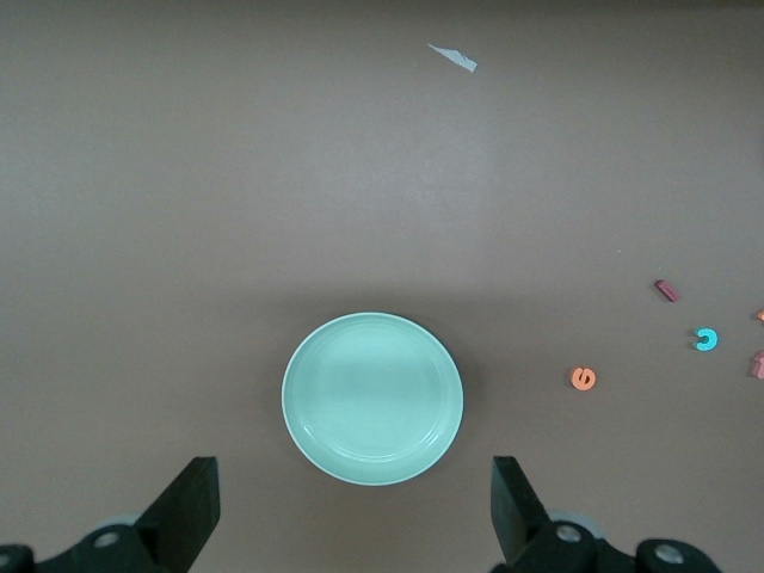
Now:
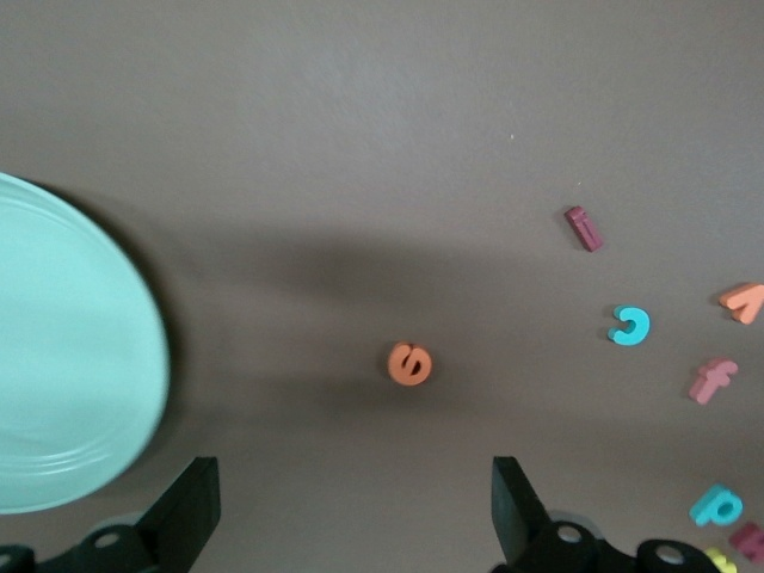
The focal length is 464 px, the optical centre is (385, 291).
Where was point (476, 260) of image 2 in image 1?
[610, 316]
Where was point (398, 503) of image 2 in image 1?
[586, 461]
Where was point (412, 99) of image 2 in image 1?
[564, 242]
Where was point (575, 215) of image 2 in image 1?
[661, 284]
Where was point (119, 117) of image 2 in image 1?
[422, 276]
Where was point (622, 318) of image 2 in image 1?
[700, 335]
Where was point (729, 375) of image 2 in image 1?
out of view
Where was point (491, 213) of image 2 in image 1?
[614, 291]
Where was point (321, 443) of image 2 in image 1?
[538, 430]
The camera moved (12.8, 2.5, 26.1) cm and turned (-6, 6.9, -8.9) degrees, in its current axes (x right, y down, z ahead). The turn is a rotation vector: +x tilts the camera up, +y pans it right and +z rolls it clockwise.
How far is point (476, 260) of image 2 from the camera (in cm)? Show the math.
Same point in image 1: (610, 316)
Lens distortion: small
Corrected for the turn = (610, 316) rotated by (6, -6.9, 8.9) degrees = (542, 296)
Shift in x = 542 − 476 = 66 px
Pixels from centre = 542 − 385 = 157 px
Depth = (focal length × move right − pixels from centre × move ahead) ÷ shift = (464 × 12.8 − 157 × 26.1) ÷ 66 = (5939.2 − 4097.7) ÷ 66 = 1841.5 ÷ 66 = 27.9 cm
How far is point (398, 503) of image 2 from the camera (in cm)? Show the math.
Same point in image 1: (586, 461)
Lens distortion: small
Corrected for the turn = (586, 461) rotated by (6, -6.9, 8.9) degrees = (495, 425)
Shift in x = 495 − 398 = 97 px
Pixels from centre = 495 − 385 = 110 px
Depth = (focal length × move right − pixels from centre × move ahead) ÷ shift = (464 × 12.8 − 110 × 26.1) ÷ 97 = (5939.2 − 2871) ÷ 97 = 3068.2 ÷ 97 = 31.6 cm
